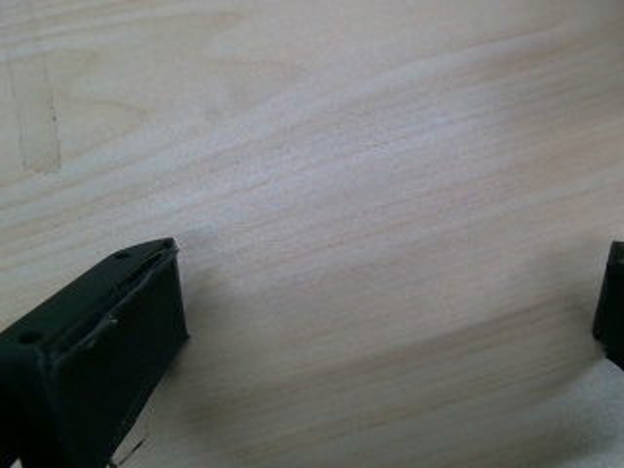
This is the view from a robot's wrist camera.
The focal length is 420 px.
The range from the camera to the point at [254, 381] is 99 mm.
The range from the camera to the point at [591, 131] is 105 mm.
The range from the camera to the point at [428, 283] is 100 mm.
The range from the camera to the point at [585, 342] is 93 mm.
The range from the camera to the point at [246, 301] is 103 mm.
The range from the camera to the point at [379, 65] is 115 mm.
